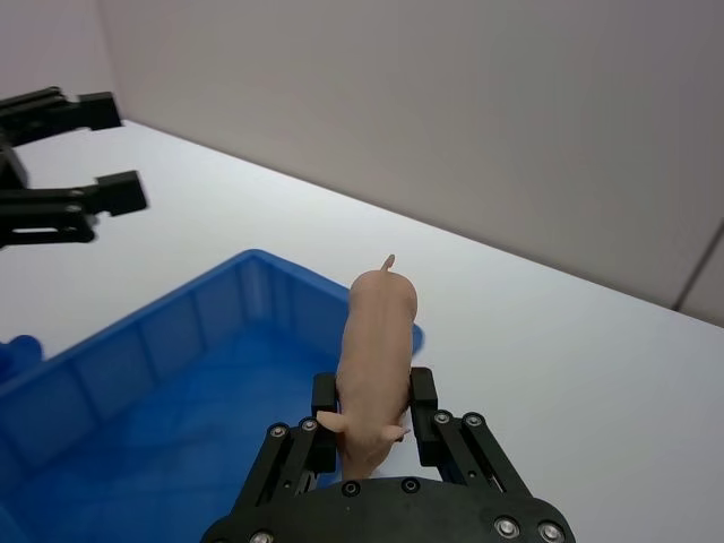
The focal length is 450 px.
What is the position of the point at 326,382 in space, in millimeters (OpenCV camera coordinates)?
(-14, 41, 164)

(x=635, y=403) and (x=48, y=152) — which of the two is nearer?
(x=635, y=403)

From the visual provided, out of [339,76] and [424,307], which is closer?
[424,307]

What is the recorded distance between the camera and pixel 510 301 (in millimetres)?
455

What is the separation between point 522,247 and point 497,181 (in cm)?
8.6

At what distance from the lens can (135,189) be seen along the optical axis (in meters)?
0.199

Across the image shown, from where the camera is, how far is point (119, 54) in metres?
0.754

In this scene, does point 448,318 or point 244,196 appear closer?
point 448,318

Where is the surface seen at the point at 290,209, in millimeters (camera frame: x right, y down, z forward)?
(-97, -82, 582)

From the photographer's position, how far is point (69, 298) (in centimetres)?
43.4

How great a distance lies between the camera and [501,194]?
0.525m

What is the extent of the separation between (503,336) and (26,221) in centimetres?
36.5

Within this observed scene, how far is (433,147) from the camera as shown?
1.778 feet

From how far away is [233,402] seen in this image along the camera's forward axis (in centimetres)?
33.7

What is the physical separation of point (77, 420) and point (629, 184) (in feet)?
1.718

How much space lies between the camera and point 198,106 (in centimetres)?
71.4

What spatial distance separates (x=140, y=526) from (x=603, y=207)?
1.625 feet

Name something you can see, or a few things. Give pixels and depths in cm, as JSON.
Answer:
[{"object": "pink doll", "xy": [380, 322], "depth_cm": 16.7}]
